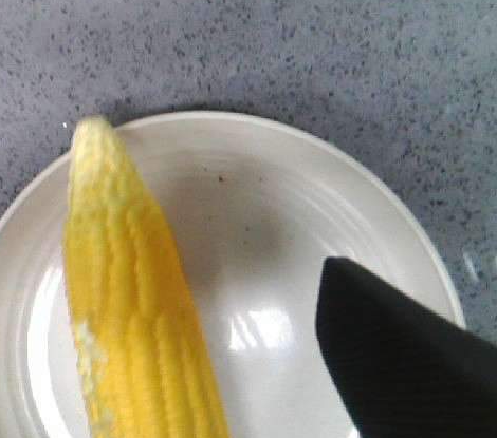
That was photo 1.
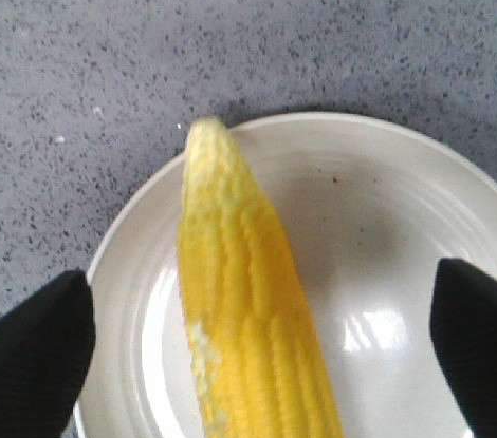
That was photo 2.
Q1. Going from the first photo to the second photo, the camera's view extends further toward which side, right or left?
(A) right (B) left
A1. (B)

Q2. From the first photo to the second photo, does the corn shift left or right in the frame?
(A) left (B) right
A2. (B)

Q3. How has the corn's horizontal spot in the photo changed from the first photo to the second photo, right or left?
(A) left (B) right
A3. (B)

